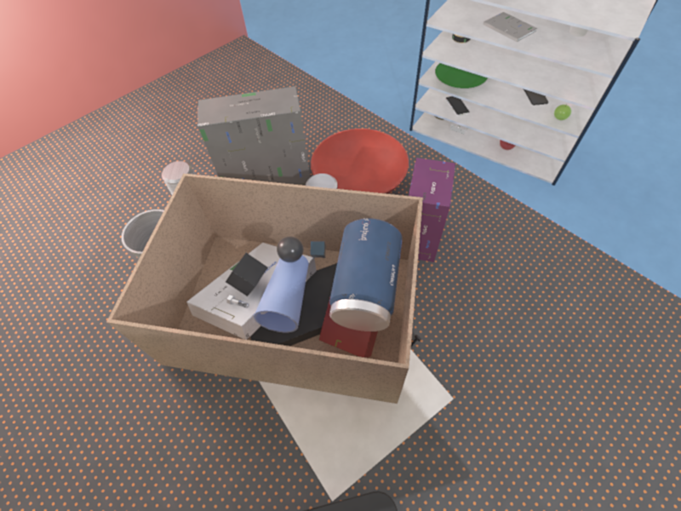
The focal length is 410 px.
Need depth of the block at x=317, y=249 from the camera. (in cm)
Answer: 66.5
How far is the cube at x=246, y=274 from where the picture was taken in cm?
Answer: 59.0
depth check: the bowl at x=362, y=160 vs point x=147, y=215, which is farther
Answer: bowl at x=362, y=160
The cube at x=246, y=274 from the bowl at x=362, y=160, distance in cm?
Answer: 41.7
